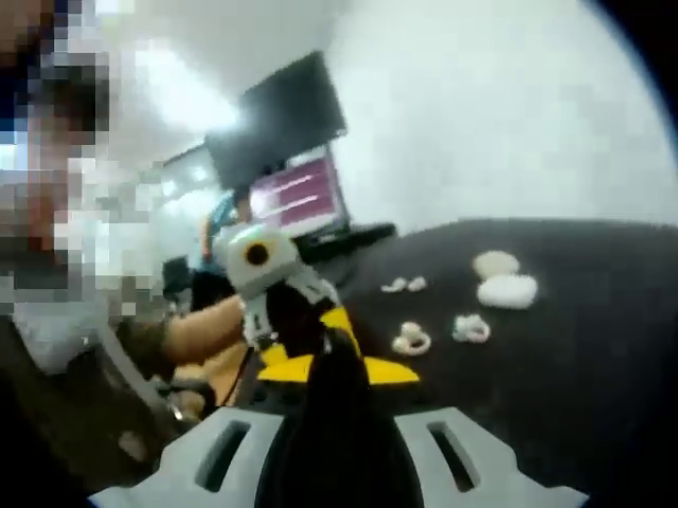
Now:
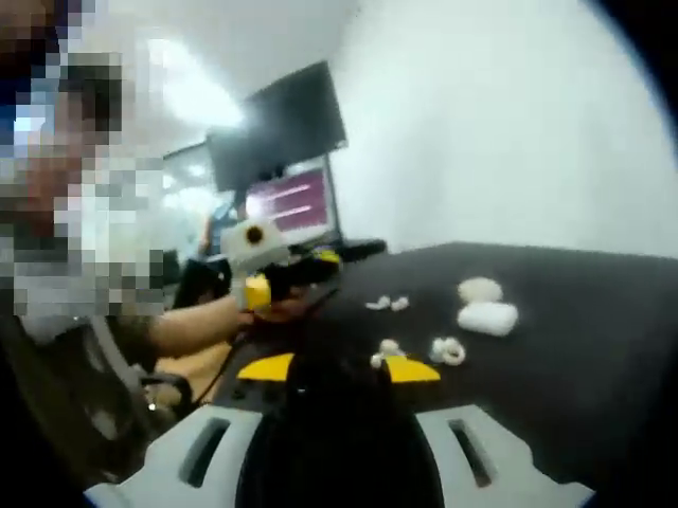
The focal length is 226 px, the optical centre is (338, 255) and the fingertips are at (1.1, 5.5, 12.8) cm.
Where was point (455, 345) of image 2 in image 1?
[478, 322]
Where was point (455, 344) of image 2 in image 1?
[478, 321]
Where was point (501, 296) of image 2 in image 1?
[519, 269]
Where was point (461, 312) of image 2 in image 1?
[480, 288]
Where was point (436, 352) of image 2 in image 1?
[460, 331]
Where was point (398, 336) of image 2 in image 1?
[419, 317]
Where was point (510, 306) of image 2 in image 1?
[528, 279]
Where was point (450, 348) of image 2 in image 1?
[474, 325]
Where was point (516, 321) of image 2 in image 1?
[536, 293]
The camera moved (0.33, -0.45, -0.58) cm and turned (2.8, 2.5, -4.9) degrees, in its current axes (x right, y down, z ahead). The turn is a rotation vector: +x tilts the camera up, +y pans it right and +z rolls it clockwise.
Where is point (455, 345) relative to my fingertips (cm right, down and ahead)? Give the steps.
Match in image 1: (478, 322)
Lens distortion: too large to triangulate
Depth by eye ≈ 15.3 cm
Right of the camera ≈ 9.3 cm
Down from the camera ≈ 7.2 cm
From the fingertips = (right, down, depth) − fingertips = (9.3, 7.2, 15.3) − (1.1, 5.5, 12.8) = (8.2, 1.7, 2.5) cm
Would closing now pinch that exact spot? no
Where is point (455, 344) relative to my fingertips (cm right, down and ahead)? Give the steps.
Match in image 1: (478, 321)
Lens distortion: too large to triangulate
Depth by eye ≈ 15.4 cm
Right of the camera ≈ 9.4 cm
Down from the camera ≈ 7.2 cm
From the fingertips = (right, down, depth) − fingertips = (9.4, 7.2, 15.4) − (1.1, 5.5, 12.8) = (8.3, 1.7, 2.6) cm
Would closing now pinch that exact spot? no
